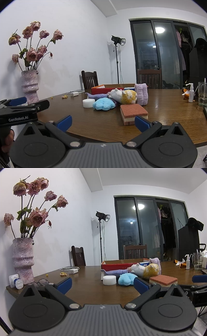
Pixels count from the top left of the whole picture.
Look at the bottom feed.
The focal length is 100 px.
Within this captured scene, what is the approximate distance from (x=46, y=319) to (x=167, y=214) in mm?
3762

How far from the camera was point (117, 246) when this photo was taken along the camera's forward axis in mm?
2265

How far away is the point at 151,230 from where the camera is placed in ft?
7.328

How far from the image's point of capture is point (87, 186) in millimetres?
1875

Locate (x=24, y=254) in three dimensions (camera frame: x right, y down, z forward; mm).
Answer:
(-381, -3, 358)

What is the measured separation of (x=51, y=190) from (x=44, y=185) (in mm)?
504

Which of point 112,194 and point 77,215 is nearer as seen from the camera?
point 77,215

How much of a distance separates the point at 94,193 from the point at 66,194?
159.8cm

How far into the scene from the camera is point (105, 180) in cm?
197.6

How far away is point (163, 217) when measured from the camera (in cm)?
272.2

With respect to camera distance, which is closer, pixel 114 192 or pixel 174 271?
pixel 174 271

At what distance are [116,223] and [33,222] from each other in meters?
2.145

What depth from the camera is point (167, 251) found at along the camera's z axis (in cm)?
278.3

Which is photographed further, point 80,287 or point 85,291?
point 80,287

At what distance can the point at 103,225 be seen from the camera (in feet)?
7.396

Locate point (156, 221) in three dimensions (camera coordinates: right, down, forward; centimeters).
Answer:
(144.0, -87.7, 218.9)

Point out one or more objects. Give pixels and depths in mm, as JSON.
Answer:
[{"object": "wooden table", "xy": [90, 292], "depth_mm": 330}, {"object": "white round sponge", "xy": [109, 280], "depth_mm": 391}, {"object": "red cardboard box", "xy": [116, 265], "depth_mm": 530}, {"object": "purple cloth", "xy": [114, 272], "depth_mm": 447}, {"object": "charger", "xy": [73, 271], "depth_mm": 638}, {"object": "red-topped sponge block", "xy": [163, 280], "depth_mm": 280}]

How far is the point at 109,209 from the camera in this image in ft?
7.392
